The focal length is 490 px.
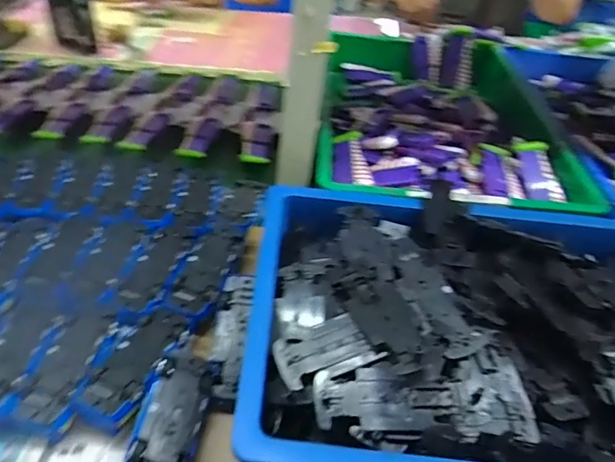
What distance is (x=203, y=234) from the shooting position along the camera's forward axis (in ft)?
1.92

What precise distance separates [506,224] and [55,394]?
485 mm

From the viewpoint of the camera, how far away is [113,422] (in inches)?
16.09

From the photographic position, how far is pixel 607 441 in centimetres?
46.0

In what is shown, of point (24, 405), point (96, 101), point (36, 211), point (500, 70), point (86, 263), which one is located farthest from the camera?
point (500, 70)

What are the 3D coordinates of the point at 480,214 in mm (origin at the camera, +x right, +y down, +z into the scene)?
(189, -19, 549)

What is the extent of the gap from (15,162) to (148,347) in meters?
0.39

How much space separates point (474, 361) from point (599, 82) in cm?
88.1

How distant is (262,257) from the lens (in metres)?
0.47

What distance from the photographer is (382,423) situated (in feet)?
1.21

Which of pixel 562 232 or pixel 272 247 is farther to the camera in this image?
pixel 562 232

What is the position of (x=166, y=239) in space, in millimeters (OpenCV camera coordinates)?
(-171, 11, 574)

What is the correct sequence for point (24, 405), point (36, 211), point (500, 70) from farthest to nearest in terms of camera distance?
point (500, 70) > point (36, 211) > point (24, 405)

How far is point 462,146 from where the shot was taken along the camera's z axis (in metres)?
0.71

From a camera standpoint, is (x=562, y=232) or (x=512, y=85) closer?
(x=562, y=232)

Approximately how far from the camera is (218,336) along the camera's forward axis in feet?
1.57

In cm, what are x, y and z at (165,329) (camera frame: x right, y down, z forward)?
(-14.5, 10.0, 48.5)

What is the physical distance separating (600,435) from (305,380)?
11.14 inches

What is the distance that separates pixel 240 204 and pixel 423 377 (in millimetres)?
344

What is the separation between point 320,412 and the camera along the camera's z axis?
37.7 centimetres

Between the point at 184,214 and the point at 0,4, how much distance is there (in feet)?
3.15

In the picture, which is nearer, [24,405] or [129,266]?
[24,405]

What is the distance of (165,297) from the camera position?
0.52 meters
